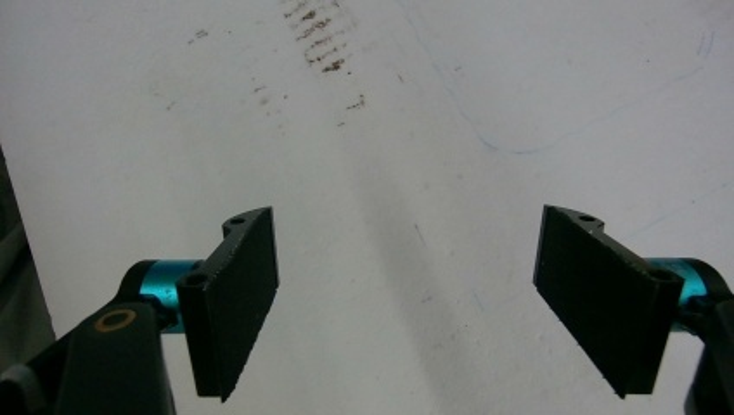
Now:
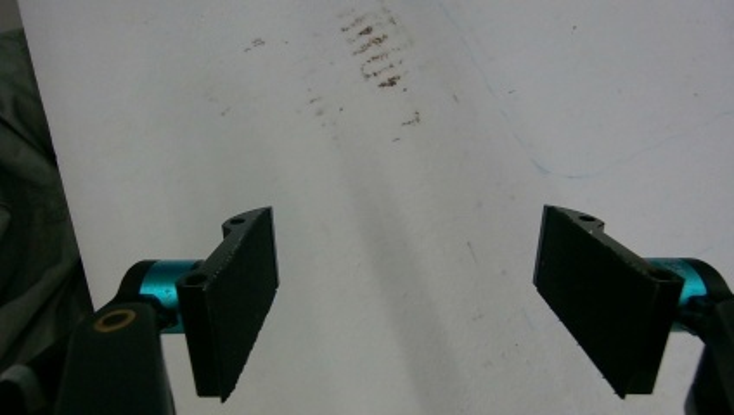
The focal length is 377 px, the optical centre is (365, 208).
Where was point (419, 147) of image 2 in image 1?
[365, 131]
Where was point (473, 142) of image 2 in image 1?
[419, 123]
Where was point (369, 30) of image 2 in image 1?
[312, 14]
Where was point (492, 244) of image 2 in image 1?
[440, 225]
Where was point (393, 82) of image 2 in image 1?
[337, 66]
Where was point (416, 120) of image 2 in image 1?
[361, 103]
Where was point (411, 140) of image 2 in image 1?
[356, 124]
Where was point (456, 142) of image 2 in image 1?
[401, 124]
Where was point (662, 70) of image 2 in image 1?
[613, 37]
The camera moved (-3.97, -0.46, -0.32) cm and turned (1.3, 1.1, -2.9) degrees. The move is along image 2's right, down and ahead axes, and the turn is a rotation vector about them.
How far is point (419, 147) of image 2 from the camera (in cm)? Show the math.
Match in image 1: (365, 131)
Lens distortion: small
Corrected for the turn = (365, 131) rotated by (-1.3, -1.1, 2.9) degrees = (361, 140)
Disparity in x = 361 - 419 = -58 px
Pixels from centre = 361 - 365 = -4 px
Depth = (focal length * move right - pixels from centre * move ahead) / disparity = (377 * (-3.97) - (-4) * (-0.32)) / (-58) = (-1496.69 - 1.28) / (-58) = -1497.97 / (-58) = 25.8 cm
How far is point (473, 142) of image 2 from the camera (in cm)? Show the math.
Match in image 1: (419, 123)
Lens distortion: small
Corrected for the turn = (419, 123) rotated by (-1.3, -1.1, 2.9) degrees = (415, 135)
Disparity in x = 415 - 473 = -58 px
Pixels from centre = 415 - 365 = 50 px
Depth = (focal length * move right - pixels from centre * move ahead) / disparity = (377 * (-3.97) - 50 * (-0.32)) / (-58) = (-1496.69 - (-16)) / (-58) = -1480.69 / (-58) = 25.5 cm
